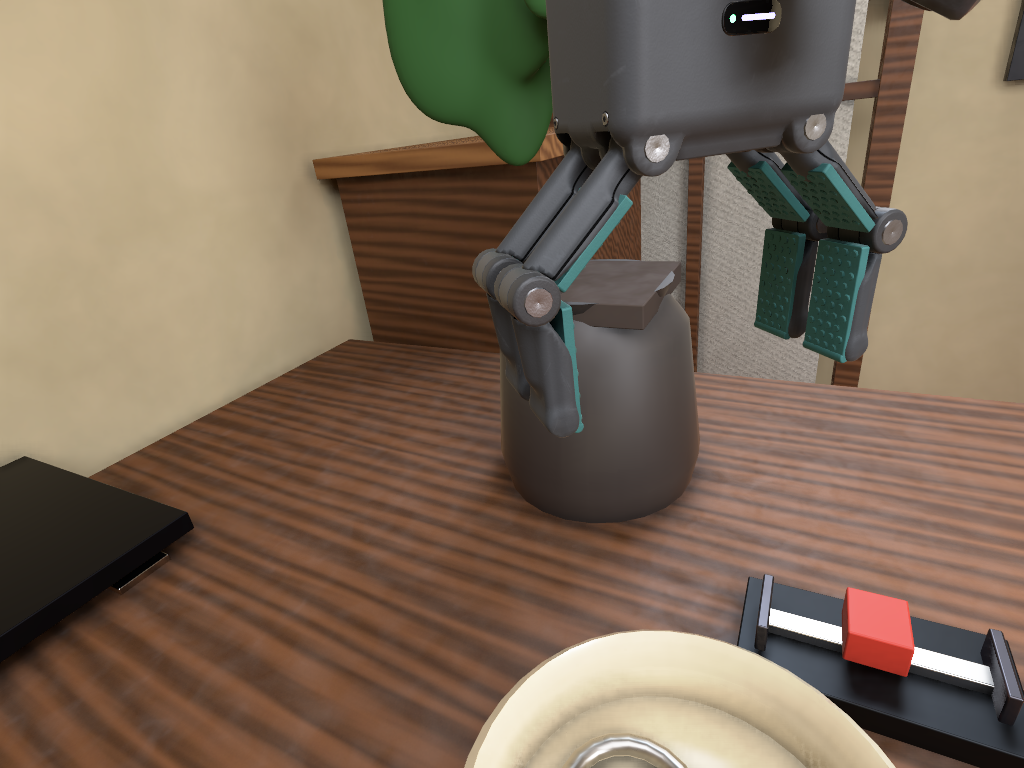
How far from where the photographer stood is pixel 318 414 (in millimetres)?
1146

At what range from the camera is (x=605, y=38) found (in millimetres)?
150

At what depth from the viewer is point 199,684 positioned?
0.587 metres

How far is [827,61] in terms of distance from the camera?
16.4cm

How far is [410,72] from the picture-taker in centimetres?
66.2

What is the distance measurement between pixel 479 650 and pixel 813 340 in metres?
0.495

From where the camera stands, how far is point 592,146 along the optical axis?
0.179 meters

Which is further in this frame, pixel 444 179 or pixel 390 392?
pixel 444 179

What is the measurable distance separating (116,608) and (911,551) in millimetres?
976

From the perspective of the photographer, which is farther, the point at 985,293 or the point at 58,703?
the point at 985,293

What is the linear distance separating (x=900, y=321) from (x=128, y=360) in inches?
101.86

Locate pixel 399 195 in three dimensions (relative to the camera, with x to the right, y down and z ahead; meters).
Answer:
(-0.290, -0.487, 1.426)

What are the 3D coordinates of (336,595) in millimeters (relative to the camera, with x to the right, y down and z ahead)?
(-217, 261, 682)

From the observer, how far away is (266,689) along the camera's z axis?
0.573 m

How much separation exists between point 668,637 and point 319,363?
45.91 inches

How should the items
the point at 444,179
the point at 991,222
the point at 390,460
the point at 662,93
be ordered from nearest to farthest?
1. the point at 662,93
2. the point at 390,460
3. the point at 444,179
4. the point at 991,222

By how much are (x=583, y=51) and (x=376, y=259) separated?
1468mm

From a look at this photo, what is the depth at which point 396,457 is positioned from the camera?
0.959m

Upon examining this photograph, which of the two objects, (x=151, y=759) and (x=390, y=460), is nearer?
(x=151, y=759)

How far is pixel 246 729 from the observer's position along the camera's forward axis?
0.536m

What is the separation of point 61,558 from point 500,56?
83.6cm

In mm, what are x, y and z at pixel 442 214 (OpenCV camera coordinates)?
(-175, -427, 1391)

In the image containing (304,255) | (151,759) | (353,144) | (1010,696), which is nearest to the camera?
(1010,696)
